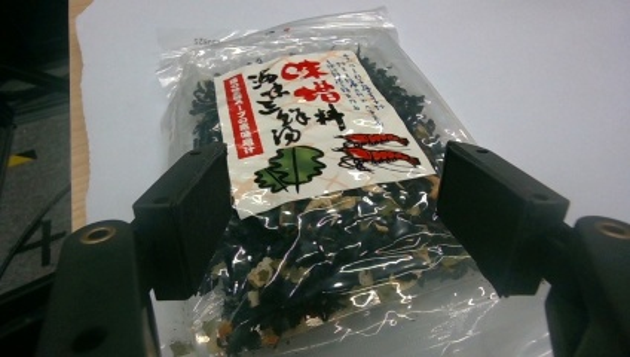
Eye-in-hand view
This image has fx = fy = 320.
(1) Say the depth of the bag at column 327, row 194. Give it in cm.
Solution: roughly 14.7 centimetres
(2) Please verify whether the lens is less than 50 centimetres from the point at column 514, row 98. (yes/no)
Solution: yes
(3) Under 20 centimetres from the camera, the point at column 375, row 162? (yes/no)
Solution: yes
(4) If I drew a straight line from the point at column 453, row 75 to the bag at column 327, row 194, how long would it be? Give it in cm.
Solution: roughly 16.2 centimetres
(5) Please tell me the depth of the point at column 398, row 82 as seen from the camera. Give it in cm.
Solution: roughly 21.4 centimetres
